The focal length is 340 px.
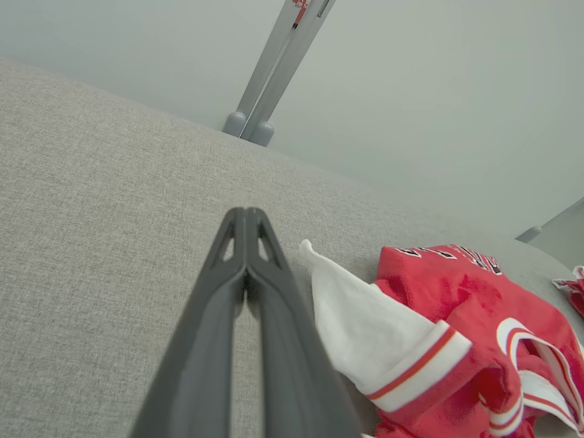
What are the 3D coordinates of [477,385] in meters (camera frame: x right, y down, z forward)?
(0.100, 0.090, 0.200)

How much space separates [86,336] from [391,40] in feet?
2.230

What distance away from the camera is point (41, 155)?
0.736 feet

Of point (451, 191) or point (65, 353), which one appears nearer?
point (65, 353)

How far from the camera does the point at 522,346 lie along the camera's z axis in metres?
0.275

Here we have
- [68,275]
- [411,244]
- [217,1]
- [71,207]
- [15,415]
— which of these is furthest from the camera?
[217,1]

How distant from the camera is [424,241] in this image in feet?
1.384

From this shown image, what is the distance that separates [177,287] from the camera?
0.215 meters

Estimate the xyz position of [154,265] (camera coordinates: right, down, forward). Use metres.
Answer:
(-0.093, 0.032, 0.216)

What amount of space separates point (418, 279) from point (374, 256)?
8.4 cm

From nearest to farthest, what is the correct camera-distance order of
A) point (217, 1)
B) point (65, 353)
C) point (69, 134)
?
point (65, 353), point (69, 134), point (217, 1)

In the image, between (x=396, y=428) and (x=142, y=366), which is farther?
(x=396, y=428)

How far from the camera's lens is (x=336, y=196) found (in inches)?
15.69

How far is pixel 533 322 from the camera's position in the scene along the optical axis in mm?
313

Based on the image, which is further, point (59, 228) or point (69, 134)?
point (69, 134)

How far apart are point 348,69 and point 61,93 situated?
1.742 feet

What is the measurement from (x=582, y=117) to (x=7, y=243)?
1.104 metres

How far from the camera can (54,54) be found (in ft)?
1.740

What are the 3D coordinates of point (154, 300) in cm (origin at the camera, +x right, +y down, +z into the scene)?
(-8.6, 5.2, 20.1)

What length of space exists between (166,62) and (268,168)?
385mm

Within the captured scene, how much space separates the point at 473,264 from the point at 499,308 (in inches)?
1.70

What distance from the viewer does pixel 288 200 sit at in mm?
339

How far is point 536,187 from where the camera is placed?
1005 mm
